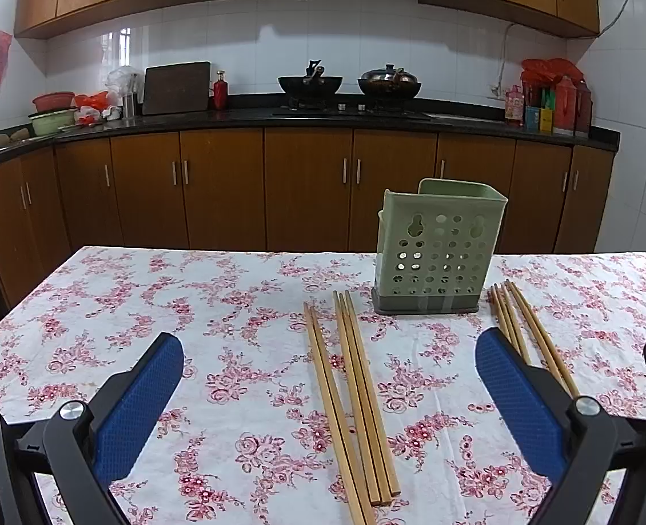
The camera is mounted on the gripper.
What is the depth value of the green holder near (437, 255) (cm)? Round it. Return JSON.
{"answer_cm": 36}
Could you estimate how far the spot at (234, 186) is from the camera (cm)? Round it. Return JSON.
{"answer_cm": 149}
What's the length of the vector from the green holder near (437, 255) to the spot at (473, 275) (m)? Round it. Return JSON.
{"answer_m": 0.05}
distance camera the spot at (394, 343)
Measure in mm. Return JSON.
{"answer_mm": 347}
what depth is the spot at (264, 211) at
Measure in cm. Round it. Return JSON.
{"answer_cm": 154}
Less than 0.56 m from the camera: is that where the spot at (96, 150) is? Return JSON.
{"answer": false}
